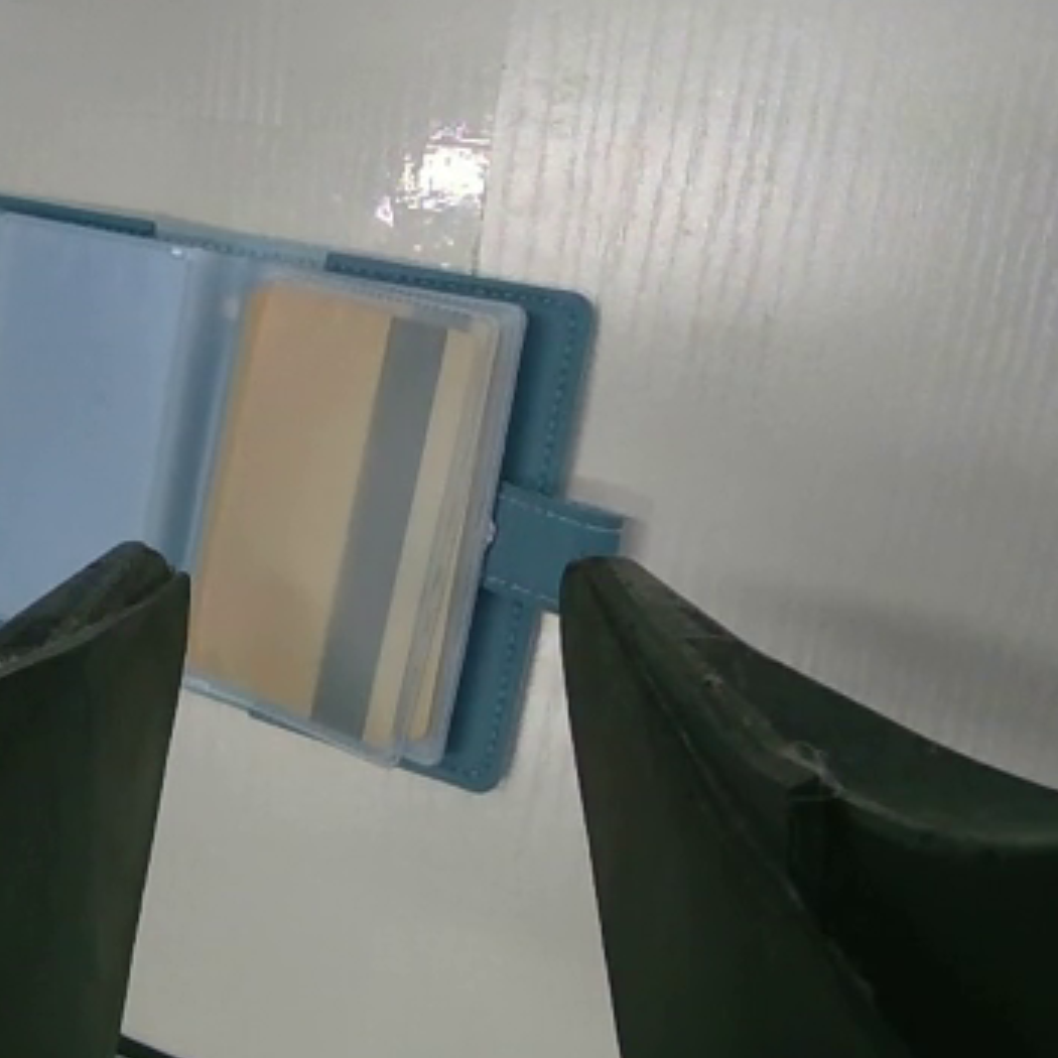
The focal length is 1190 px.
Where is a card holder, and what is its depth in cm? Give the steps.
Location: (331, 430)
Opposite edges: (230, 698), (311, 249)
Span in pixels = √((311 − 230)² + (698 − 249)²) = 456 px
True span ≈ 10.0 cm
Depth = focal length × true span ÷ span in pixels = 1190 × 10.0 ÷ 456 = 26.1 cm
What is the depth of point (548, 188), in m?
0.238
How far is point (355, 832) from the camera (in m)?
0.259
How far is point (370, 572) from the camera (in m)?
0.249
